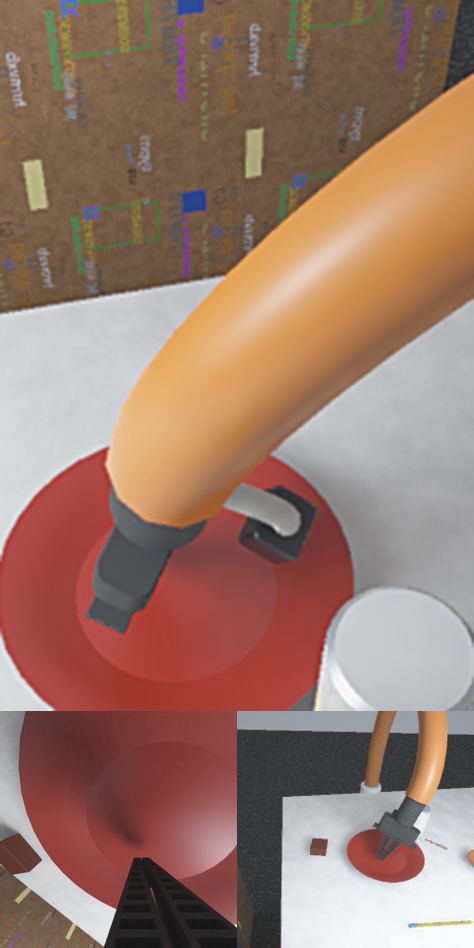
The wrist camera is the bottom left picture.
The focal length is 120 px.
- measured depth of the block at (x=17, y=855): 15.4 centimeters
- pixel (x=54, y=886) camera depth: 21.2 centimeters
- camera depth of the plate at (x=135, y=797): 9.4 centimeters
